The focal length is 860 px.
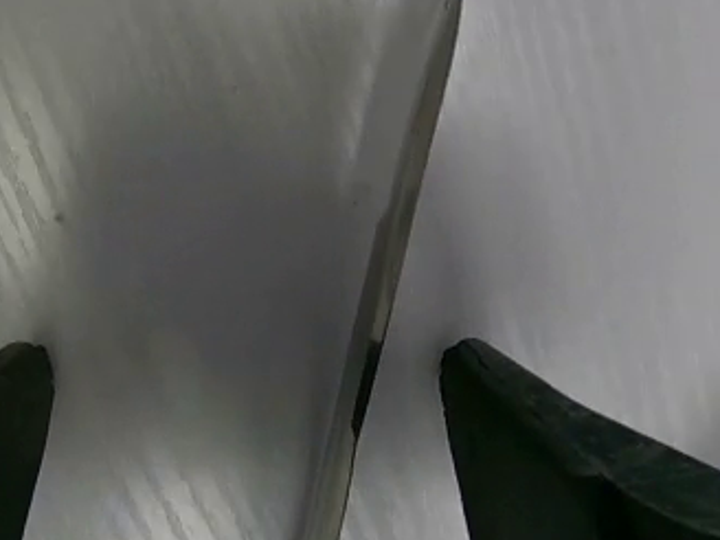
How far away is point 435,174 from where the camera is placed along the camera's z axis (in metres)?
0.144

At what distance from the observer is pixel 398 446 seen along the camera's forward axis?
152mm

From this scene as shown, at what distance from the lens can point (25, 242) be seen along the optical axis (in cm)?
13.9

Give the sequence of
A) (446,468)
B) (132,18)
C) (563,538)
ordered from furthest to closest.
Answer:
(446,468) > (132,18) > (563,538)

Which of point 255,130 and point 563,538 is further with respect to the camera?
point 255,130

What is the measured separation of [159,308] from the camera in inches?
5.64

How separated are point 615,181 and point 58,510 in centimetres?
11.2

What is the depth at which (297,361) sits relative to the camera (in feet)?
0.485

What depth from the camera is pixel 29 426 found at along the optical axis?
13.7 centimetres

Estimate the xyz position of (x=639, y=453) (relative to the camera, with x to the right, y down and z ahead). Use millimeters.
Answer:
(30, 20, 95)

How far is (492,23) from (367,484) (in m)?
0.081

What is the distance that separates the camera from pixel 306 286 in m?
0.145

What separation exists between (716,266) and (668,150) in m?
0.022

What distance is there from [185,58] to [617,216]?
76 millimetres

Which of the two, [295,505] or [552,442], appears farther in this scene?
[295,505]

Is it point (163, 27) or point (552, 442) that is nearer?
point (552, 442)

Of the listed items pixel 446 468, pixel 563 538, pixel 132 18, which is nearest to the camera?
pixel 563 538

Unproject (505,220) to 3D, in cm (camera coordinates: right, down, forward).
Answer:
(2.4, -0.8, 14.6)

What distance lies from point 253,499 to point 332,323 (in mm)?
35

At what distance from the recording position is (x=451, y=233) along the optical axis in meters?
0.146

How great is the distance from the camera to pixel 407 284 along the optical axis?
5.78 inches

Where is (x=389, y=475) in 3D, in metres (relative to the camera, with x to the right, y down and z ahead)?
(0.005, 0.036, 0.153)

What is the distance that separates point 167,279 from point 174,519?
0.143 ft
